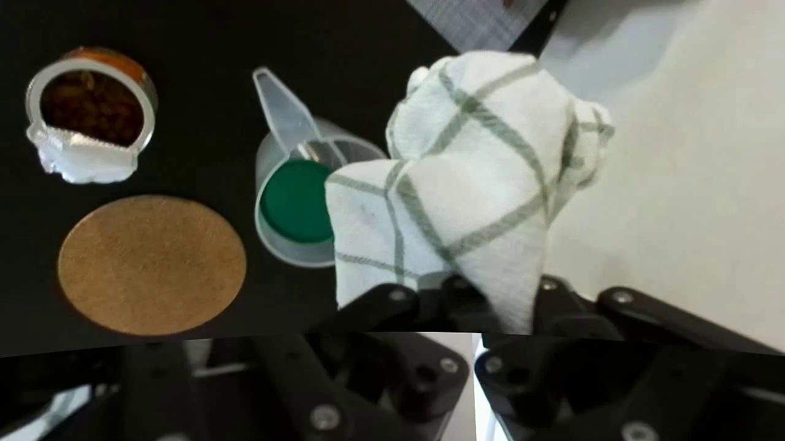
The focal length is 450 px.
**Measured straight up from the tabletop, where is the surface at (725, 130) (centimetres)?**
Approx. 23.0 centimeters

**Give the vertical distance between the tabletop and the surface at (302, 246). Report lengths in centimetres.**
Approx. 11.1 centimeters

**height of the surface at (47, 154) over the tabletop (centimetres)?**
Approx. 6.2 centimeters

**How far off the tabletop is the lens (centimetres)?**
Approx. 47.9 centimeters

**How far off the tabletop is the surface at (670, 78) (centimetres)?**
Approx. 15.0 centimeters

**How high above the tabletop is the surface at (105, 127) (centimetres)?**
Approx. 3.6 centimeters

